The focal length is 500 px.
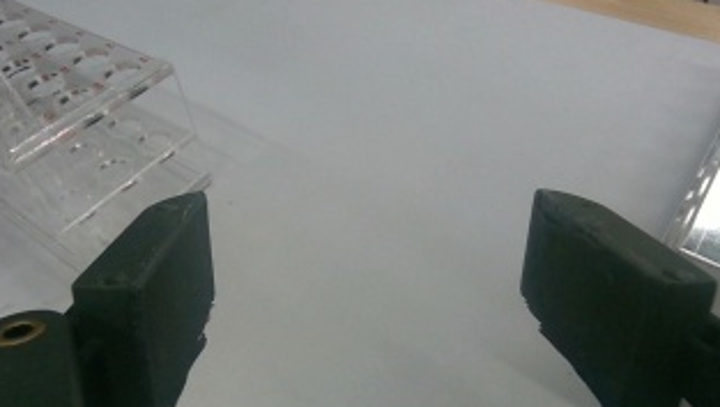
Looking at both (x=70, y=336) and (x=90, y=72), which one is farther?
(x=90, y=72)

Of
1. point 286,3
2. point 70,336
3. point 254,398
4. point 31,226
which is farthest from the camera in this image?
point 286,3

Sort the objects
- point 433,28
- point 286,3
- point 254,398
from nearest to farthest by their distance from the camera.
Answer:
point 254,398 → point 433,28 → point 286,3

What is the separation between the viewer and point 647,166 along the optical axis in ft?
0.872

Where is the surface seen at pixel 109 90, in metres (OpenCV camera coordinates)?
(-0.103, -0.046, 0.202)

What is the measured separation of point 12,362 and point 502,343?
176 mm

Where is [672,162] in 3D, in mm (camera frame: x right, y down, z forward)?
(161, -21, 267)

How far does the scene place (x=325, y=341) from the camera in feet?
0.660

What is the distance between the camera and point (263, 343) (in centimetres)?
20.1

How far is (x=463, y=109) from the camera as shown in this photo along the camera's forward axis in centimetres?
30.4

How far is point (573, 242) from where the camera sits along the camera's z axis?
0.284 ft

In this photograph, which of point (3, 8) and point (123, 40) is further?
point (123, 40)

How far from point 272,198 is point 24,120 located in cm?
11.4

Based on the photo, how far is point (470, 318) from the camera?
207 millimetres

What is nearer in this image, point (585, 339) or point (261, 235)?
point (585, 339)

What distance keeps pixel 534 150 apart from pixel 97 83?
218mm

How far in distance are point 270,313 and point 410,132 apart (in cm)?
13.7

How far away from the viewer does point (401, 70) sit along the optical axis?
0.336 m

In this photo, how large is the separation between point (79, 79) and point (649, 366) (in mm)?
229

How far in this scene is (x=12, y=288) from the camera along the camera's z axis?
0.729 feet

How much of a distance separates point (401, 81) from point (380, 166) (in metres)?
0.081

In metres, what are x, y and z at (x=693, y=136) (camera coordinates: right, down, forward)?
(0.179, -0.036, 0.280)

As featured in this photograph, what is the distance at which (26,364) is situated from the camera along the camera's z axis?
0.189 ft
